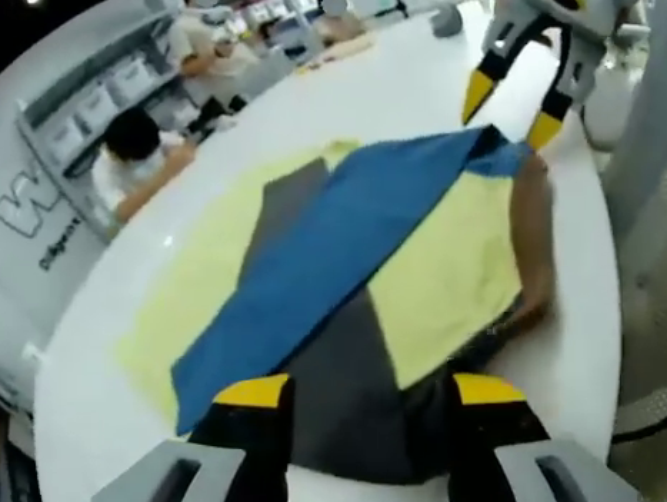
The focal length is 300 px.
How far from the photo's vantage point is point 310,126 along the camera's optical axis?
51.8 centimetres

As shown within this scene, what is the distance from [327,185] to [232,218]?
0.506 ft

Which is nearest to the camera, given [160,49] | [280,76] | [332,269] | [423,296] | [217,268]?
[423,296]

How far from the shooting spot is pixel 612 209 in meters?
0.15

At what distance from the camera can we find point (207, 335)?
0.781ft

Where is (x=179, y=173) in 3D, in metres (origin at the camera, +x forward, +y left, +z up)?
(0.950, 0.549, 0.266)

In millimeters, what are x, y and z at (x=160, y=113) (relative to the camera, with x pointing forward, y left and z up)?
(2172, 1558, 1185)

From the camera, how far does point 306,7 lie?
114.14 inches

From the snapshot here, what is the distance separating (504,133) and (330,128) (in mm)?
285

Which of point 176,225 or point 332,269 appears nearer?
point 332,269

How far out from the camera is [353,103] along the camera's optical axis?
508 mm

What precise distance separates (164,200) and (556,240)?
0.87 meters

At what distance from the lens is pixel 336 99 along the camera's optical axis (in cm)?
58.3

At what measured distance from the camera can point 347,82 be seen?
2.219 ft

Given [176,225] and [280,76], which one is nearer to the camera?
[176,225]

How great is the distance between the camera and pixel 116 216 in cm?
93.2

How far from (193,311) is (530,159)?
0.33 meters

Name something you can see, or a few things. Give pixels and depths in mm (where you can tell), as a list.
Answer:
- pale yellow template [206, 286]: 303 mm
- white tabletop [113, 386]
